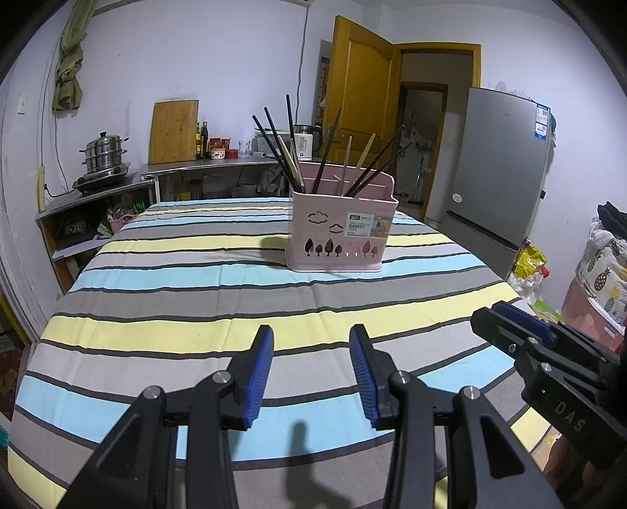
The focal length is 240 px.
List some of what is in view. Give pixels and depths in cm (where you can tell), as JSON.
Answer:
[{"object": "shiny metal steamer pot", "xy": [104, 153]}, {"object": "wooden cutting board", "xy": [173, 131], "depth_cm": 119.0}]

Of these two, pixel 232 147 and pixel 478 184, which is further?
pixel 232 147

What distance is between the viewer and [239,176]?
1.643m

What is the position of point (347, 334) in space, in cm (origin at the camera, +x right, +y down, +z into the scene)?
(3.8, 6.8, 24.1)

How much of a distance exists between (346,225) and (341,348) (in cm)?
16.3

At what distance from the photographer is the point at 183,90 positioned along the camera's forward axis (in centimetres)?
110.7

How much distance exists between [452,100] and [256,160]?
8.863 ft

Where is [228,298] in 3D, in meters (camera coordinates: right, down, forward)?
(-0.095, 0.035, 0.268)

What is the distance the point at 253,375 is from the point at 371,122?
212.9 centimetres

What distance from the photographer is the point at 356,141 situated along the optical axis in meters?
1.719

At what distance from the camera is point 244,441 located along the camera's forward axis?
0.446 ft

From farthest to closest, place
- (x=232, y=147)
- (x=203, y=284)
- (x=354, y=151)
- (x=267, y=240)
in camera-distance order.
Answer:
(x=354, y=151)
(x=232, y=147)
(x=267, y=240)
(x=203, y=284)

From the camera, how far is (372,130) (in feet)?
5.766

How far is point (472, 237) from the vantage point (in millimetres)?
1075

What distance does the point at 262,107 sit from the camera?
58.67 inches

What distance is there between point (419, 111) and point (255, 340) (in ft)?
13.836

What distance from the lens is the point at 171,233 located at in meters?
0.396

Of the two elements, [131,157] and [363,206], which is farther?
[131,157]
